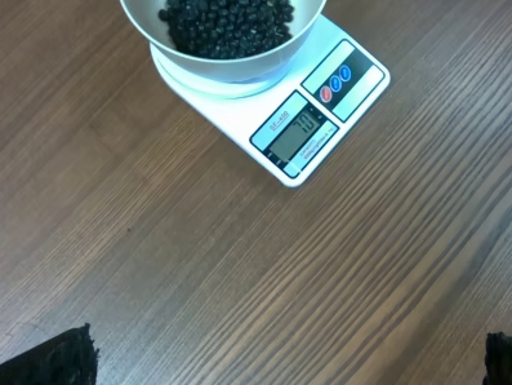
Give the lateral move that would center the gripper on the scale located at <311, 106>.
11 millimeters right
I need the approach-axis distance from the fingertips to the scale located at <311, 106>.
317 millimeters
